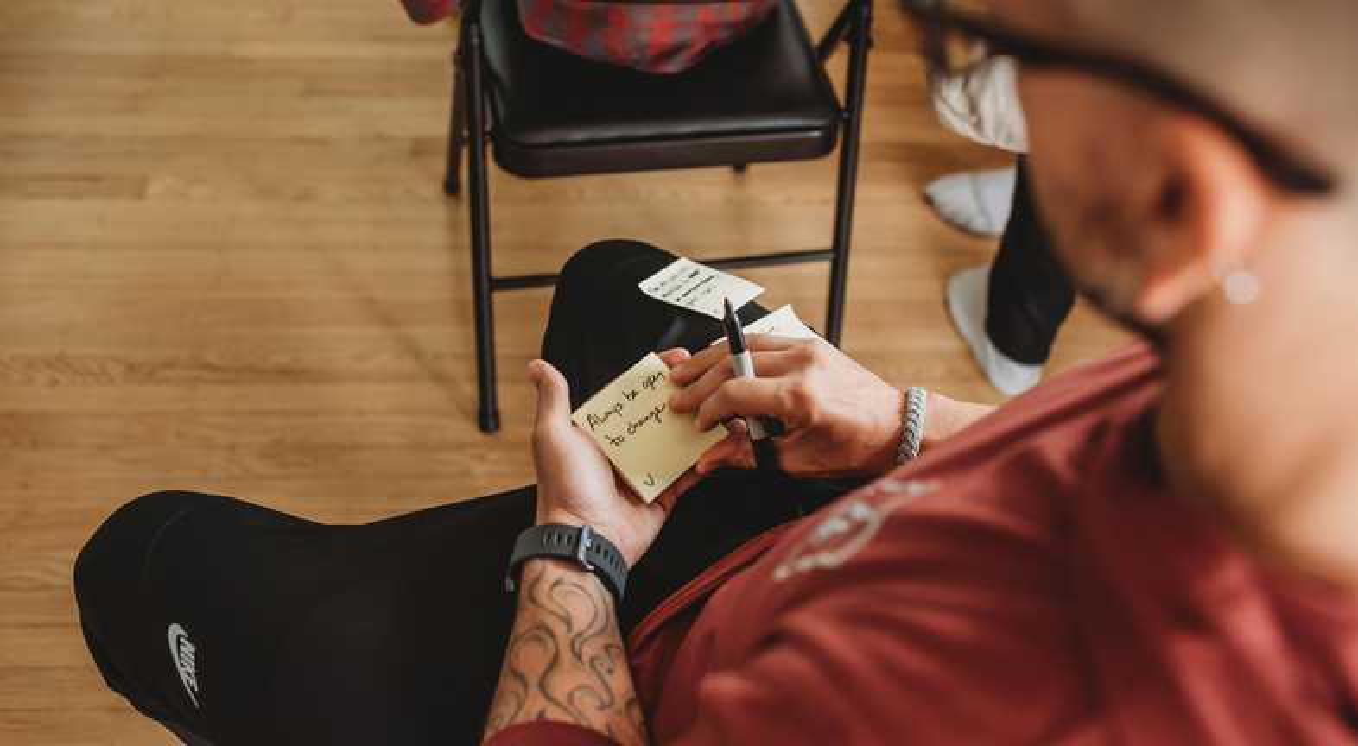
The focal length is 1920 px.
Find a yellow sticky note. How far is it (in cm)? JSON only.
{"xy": [645, 429], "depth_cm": 136.4}
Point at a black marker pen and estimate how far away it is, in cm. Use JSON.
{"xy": [748, 372], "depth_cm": 136.4}
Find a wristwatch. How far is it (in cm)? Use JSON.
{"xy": [572, 551], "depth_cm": 128.0}
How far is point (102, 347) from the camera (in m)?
2.01
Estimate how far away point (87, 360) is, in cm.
199.2
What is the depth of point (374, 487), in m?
1.90
